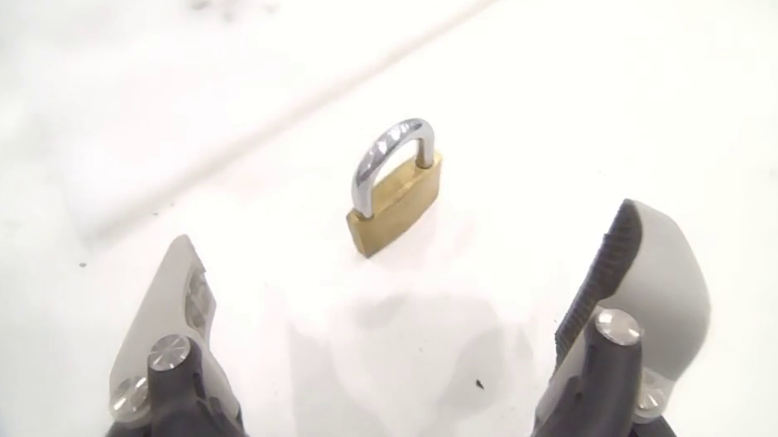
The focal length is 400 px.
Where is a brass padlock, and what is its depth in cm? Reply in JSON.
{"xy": [387, 207], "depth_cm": 15.1}
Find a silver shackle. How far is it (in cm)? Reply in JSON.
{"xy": [413, 128], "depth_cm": 14.2}
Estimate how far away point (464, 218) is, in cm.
18.0
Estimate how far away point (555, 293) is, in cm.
16.6
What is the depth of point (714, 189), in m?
0.184
